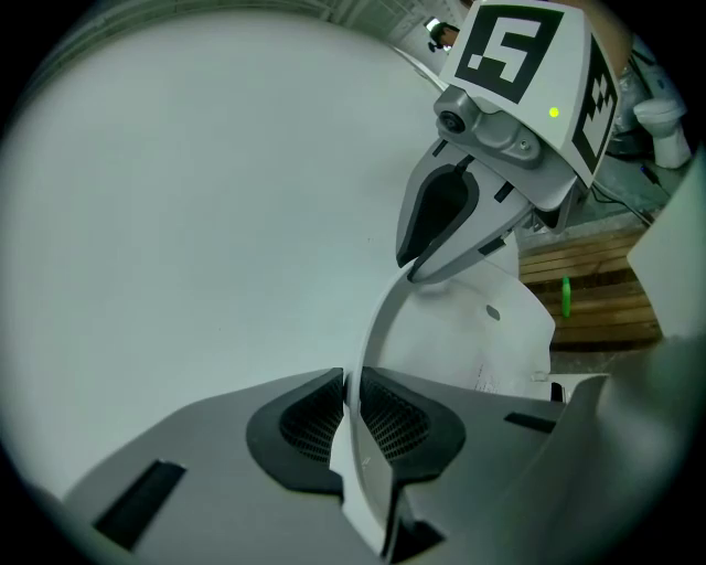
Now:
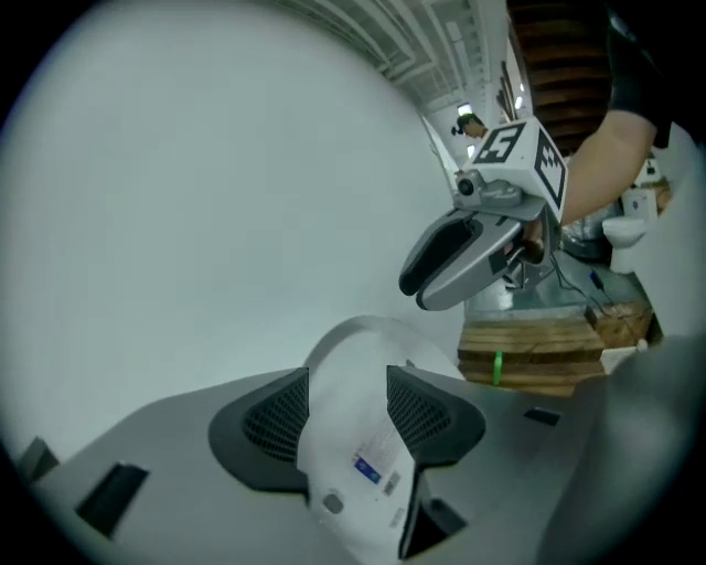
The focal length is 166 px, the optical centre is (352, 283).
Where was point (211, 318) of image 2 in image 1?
[229, 324]
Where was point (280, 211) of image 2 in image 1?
[273, 167]
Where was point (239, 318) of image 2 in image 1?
[265, 312]
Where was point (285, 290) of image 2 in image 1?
[312, 259]
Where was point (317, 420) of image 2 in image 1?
hidden
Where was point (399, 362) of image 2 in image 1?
[480, 311]
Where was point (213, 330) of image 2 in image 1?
[237, 338]
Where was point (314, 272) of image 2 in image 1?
[342, 225]
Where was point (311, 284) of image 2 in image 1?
[343, 242]
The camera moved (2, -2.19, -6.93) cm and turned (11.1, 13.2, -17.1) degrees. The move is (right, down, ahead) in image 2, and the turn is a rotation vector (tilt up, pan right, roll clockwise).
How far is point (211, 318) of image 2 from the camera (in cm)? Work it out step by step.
Match in image 1: (229, 324)
Lens distortion: too large to triangulate
Depth by eye ≈ 16.8 cm
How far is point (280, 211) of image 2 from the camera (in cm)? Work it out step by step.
Match in image 1: (273, 167)
Lens distortion: too large to triangulate
Depth by eye ≈ 24.8 cm
